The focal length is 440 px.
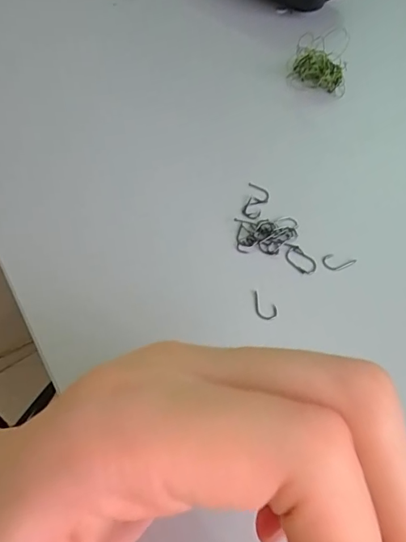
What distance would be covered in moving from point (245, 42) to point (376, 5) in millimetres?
97

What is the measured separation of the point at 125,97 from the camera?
54.7cm

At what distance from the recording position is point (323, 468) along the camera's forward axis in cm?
6.6

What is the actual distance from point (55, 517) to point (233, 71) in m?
0.360

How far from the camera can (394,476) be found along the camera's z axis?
0.073 metres

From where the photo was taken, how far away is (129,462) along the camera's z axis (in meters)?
0.069

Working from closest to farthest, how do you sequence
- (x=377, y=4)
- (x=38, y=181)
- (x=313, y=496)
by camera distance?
(x=313, y=496) < (x=377, y=4) < (x=38, y=181)

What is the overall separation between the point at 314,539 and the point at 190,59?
415mm

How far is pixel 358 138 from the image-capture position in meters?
0.333

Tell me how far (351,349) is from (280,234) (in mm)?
389

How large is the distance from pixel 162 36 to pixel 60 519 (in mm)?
388

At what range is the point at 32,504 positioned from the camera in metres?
0.074

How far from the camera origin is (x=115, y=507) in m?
0.072

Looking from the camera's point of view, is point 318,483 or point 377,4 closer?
point 318,483

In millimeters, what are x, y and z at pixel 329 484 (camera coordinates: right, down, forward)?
(19, 31, 66)

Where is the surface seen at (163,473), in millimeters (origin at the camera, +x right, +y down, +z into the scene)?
(-6, 31, 70)

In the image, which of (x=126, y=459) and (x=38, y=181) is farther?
(x=38, y=181)

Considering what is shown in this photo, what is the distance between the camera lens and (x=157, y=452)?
0.227 ft

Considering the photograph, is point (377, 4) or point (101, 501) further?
point (377, 4)

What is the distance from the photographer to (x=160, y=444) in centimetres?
6.9

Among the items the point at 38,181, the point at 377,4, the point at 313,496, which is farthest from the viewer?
the point at 38,181

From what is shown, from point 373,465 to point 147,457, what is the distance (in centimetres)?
3.7

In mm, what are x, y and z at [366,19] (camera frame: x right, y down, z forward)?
(108, -168, 275)
